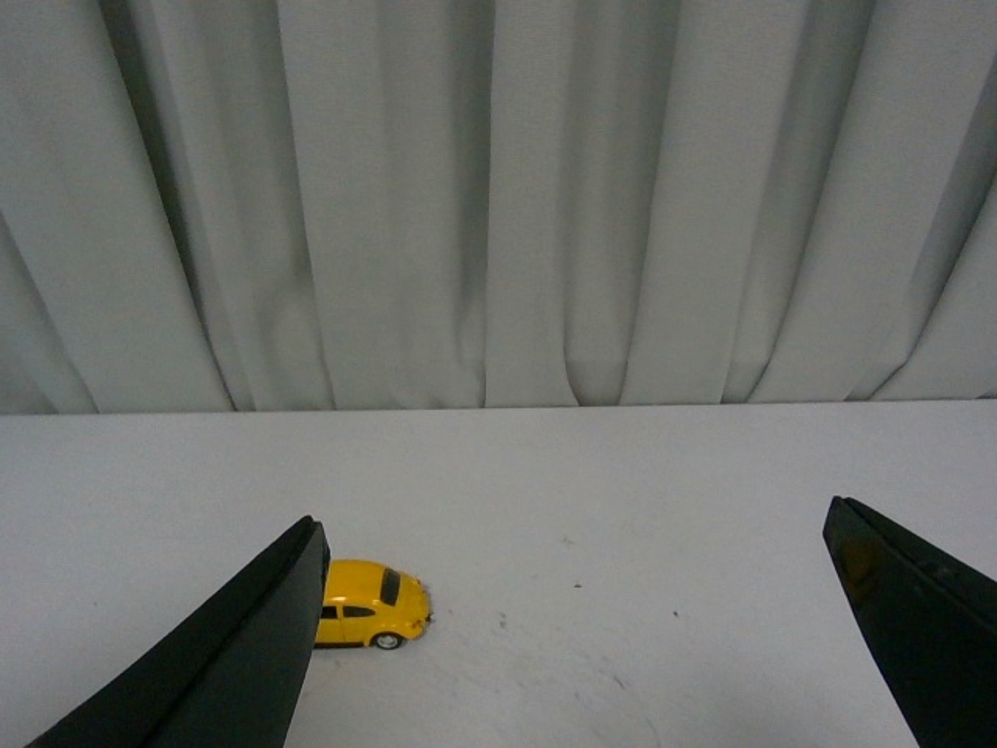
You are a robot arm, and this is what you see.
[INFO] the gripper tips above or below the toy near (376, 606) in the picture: above
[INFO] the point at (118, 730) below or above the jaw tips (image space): below
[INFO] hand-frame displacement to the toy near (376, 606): left 2.9 inches, then down 7.9 inches, then forward 5.9 inches
